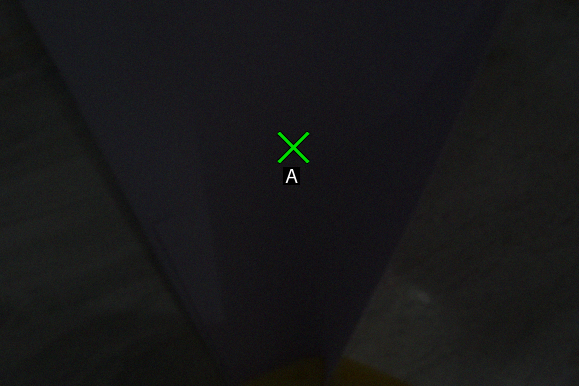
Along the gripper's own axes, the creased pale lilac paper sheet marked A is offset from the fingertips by 0.7 centimeters to the left, 5.2 centimeters up and 2.1 centimeters forward.
